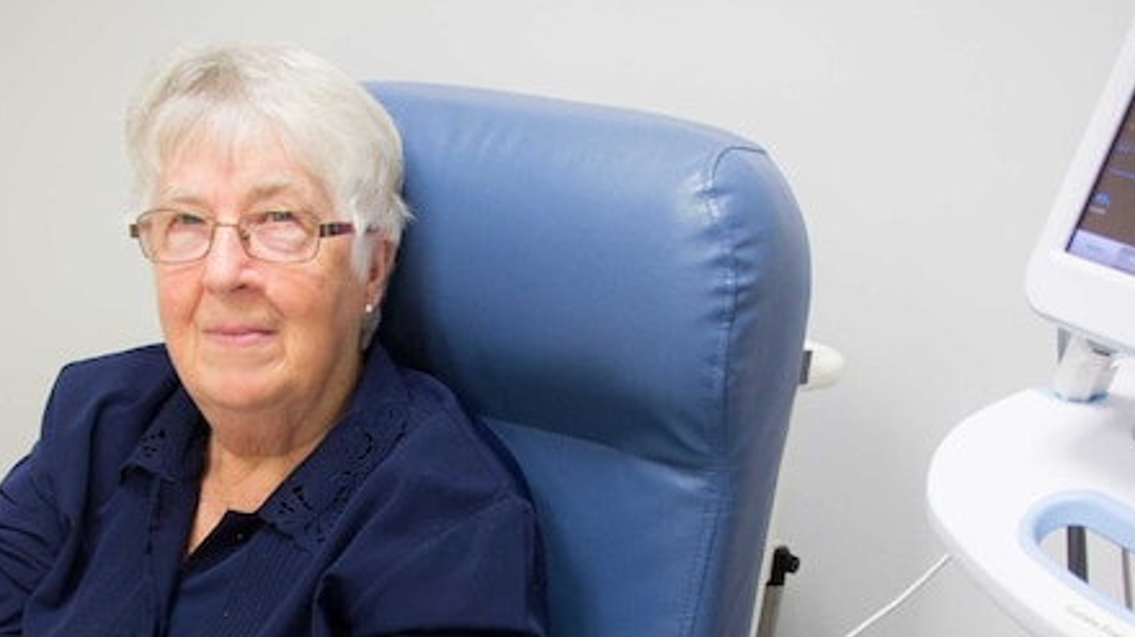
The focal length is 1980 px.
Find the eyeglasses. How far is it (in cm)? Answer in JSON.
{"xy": [251, 230], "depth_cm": 115.2}
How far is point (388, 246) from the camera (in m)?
1.181
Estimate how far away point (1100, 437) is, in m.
0.948
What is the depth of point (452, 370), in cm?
120.7
